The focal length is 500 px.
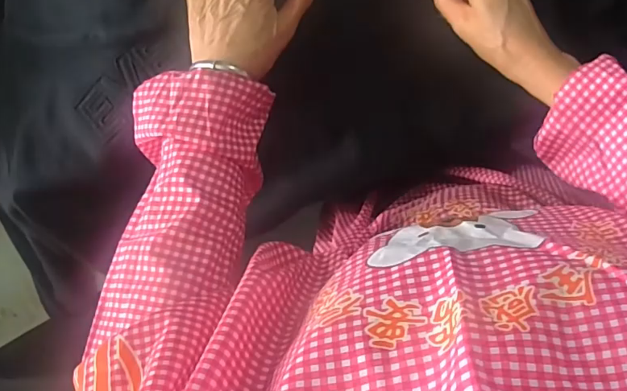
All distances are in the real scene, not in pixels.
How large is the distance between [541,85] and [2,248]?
0.740 metres

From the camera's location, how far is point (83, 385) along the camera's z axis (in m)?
0.254

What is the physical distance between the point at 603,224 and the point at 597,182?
0.067m

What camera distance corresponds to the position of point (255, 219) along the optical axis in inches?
21.08

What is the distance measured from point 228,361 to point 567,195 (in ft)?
1.278

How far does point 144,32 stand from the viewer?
0.403 meters

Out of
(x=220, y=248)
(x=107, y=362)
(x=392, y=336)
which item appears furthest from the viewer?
(x=220, y=248)

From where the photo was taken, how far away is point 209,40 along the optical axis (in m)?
0.381

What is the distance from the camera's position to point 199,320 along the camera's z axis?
27.8 centimetres

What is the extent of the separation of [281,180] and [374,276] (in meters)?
0.286

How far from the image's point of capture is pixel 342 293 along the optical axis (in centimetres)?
23.2

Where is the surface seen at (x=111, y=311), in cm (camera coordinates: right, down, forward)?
(-14.0, 7.3, 31.4)

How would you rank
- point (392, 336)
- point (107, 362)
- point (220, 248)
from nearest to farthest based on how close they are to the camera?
point (392, 336) < point (107, 362) < point (220, 248)

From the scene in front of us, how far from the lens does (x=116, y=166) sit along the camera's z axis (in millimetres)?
479

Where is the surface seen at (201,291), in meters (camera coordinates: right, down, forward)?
(-0.073, 0.060, 0.311)

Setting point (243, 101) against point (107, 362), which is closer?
point (107, 362)

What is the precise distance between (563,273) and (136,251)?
26.3 cm

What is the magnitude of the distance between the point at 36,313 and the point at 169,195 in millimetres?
503

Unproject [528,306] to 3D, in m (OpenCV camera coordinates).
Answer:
(0.085, 0.042, 0.179)

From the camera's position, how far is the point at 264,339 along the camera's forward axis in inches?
10.26

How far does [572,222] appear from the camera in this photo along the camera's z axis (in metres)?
0.266

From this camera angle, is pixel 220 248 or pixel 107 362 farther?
pixel 220 248
